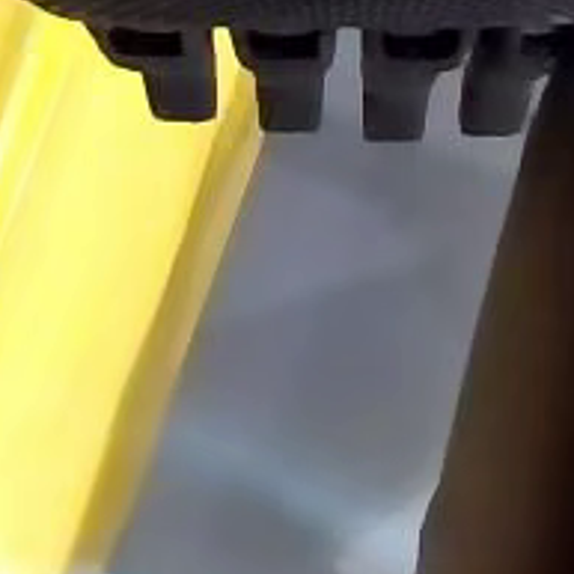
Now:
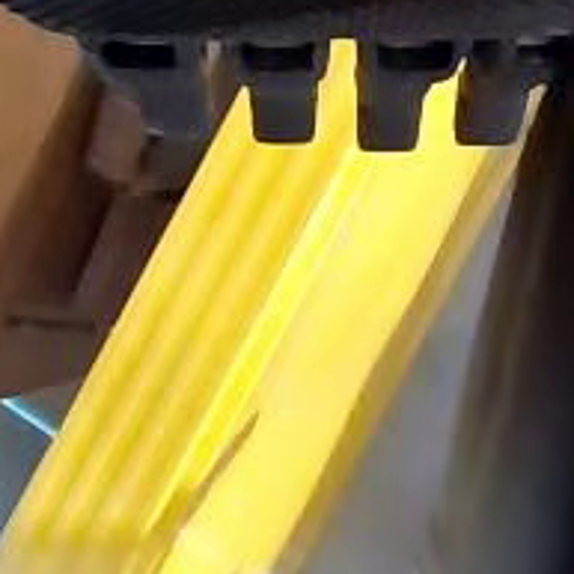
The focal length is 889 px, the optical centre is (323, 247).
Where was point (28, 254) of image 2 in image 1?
out of view
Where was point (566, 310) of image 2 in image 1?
on the gripper
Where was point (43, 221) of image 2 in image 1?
out of view
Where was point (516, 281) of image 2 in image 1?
on the gripper
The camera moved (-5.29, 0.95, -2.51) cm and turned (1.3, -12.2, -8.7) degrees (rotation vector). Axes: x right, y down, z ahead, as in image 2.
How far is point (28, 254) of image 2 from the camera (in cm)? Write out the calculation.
Same point in image 1: out of view, so can't triangulate
Depth ≈ 60.0 cm
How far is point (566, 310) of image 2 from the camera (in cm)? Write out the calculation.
Same point in image 1: it moves with the camera, so can't triangulate
Depth ≈ 5.3 cm
